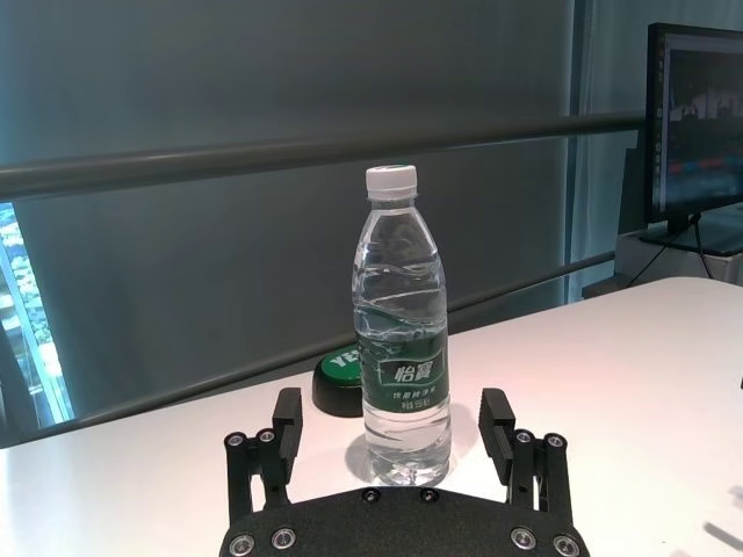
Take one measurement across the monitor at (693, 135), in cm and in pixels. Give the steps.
Actual size ≈ 35.9 cm
Opposite edges: (692, 213), (695, 27)
Size in pixels = √((695 - 692)² + (213 - 27)²) = 186 px
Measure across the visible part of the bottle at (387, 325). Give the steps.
Actual size ≈ 6.1 cm
Opposite edges: (355, 327), (447, 322)
Size in pixels = √((447 - 355)² + (327 - 322)²) = 92 px
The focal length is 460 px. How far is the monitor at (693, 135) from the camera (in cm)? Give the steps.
Distance = focal length · actual size / size in pixels = 460 · 35.9 / 186 = 88.8 cm
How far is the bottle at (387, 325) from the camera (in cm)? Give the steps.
Distance = focal length · actual size / size in pixels = 460 · 6.1 / 92 = 30.5 cm
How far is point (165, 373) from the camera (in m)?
0.92
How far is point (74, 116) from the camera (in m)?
0.74
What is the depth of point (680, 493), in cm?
30.2
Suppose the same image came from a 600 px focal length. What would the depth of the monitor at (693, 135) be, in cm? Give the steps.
Distance = focal length · actual size / size in pixels = 600 · 35.9 / 186 = 115.8 cm
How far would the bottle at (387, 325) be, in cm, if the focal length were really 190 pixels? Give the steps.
Distance = focal length · actual size / size in pixels = 190 · 6.1 / 92 = 12.6 cm
